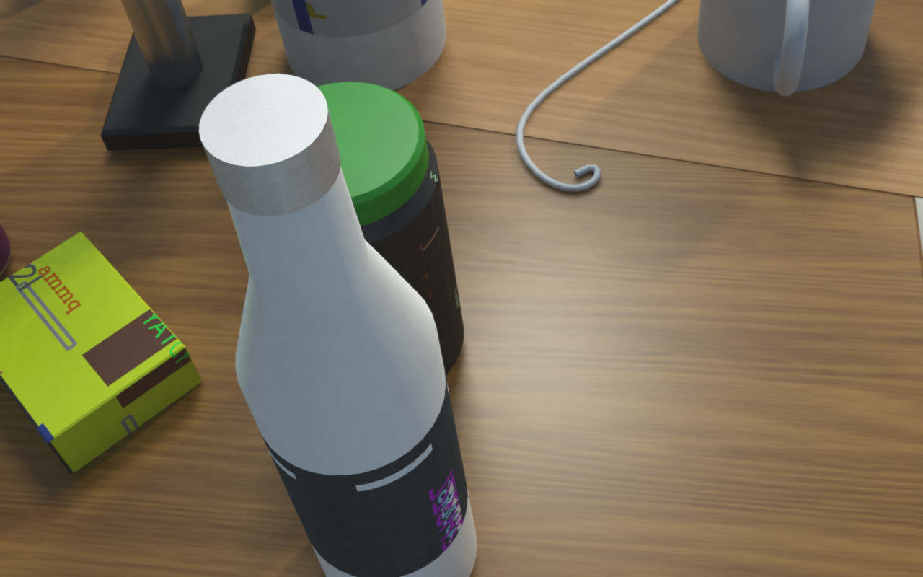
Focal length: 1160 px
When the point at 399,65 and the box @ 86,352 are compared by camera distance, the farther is the point at 399,65.
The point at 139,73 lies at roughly 61 centimeters from the camera.
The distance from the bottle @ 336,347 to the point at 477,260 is 23 centimeters.
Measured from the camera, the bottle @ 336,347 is 31 centimeters away.
